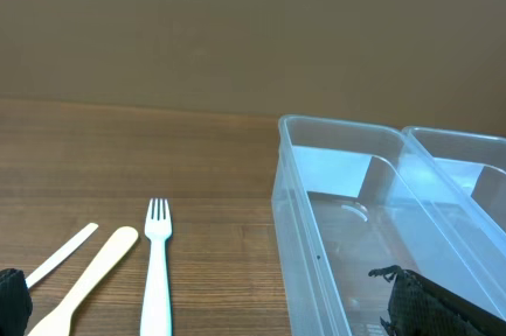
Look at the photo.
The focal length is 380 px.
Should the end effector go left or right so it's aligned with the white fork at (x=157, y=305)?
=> Left.
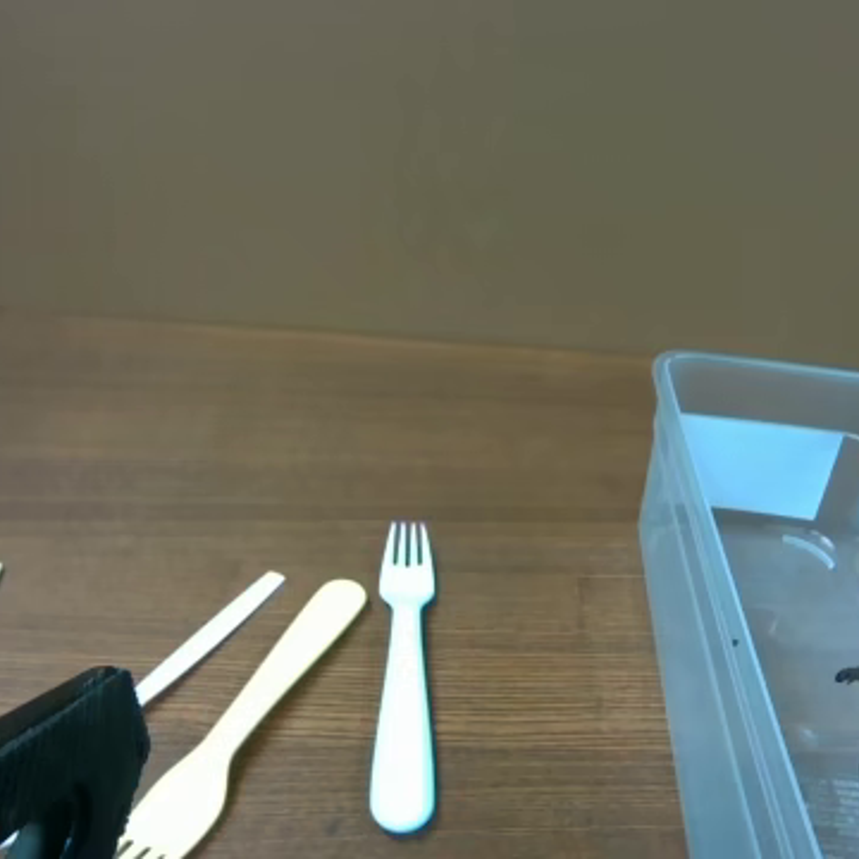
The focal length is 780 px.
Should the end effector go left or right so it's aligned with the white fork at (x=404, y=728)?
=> Left.
